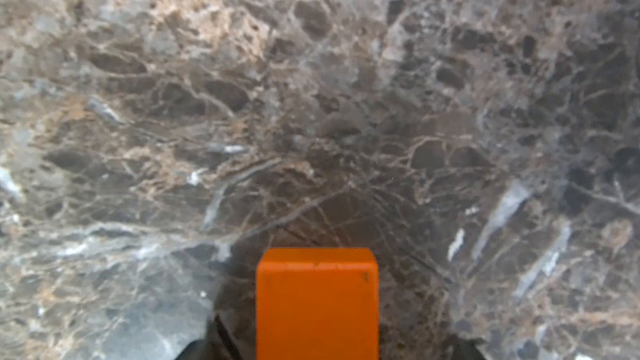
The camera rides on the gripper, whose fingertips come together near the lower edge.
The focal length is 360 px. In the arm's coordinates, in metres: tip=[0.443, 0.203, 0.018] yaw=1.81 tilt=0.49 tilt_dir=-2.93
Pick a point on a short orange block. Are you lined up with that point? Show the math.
Short orange block: pixel (316, 351)
Where the gripper would land: (328, 358)
Offset right in the image ~ -0.002 m
Offset up in the image ~ 0.008 m
Image right, in the arm's axes = (cos(yaw), sin(yaw)) = (cos(1.81), sin(1.81)) = (-0.237, 0.972)
Image up, in the arm's axes = (-sin(yaw), cos(yaw)) = (-0.972, -0.237)
Move = offset right * image right + offset up * image up = -0.002 * (-0.237, 0.972) + 0.008 * (-0.972, -0.237) = (-0.007, -0.004) m
New position = tip + move = (0.443, 0.203) + (-0.007, -0.004) = (0.436, 0.199) m
Length of the move = sqrt((-0.007)**2 + (-0.004)**2) = 0.008 m
Lined up (within 0.02 m)? 0.008 < 0.02, so yes
